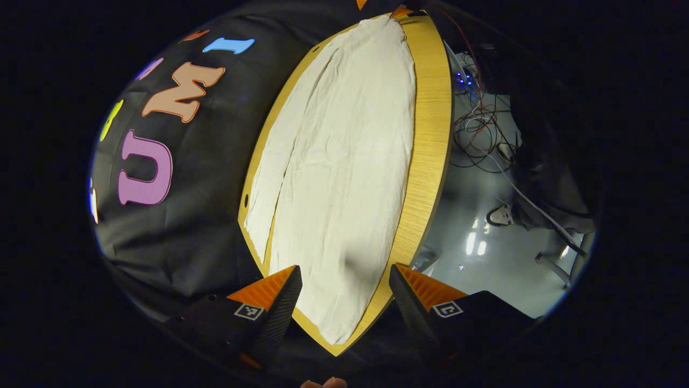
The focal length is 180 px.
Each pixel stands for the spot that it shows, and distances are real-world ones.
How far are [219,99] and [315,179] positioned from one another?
66.0 cm

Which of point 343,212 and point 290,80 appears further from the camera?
point 290,80

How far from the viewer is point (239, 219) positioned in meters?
0.642

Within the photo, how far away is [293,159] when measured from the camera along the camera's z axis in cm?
31.0

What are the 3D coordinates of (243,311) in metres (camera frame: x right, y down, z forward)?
(-0.053, 0.068, 0.060)

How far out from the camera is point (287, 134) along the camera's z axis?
36.1cm

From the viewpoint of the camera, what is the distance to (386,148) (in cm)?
16.0

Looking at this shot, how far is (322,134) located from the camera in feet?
0.812

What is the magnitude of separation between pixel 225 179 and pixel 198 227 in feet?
0.866

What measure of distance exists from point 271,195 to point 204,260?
54.8 centimetres

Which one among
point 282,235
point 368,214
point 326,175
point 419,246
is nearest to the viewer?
point 419,246

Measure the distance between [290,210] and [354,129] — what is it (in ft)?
0.607

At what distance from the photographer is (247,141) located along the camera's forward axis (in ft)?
2.010

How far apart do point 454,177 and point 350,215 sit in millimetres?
771

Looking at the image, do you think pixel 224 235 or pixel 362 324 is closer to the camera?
pixel 362 324

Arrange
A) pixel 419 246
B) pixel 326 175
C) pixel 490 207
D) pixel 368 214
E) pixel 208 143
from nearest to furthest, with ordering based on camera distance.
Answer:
pixel 419 246 → pixel 368 214 → pixel 326 175 → pixel 208 143 → pixel 490 207

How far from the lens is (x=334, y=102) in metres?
0.241

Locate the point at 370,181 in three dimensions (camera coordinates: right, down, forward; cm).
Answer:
(2.7, -1.8, 17.1)

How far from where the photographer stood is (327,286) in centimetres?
19.7

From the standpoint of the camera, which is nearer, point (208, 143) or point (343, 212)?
point (343, 212)

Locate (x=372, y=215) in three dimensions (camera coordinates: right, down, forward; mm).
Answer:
(28, 20, 164)

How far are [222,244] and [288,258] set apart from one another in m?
0.547

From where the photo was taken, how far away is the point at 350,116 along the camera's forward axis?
0.207m
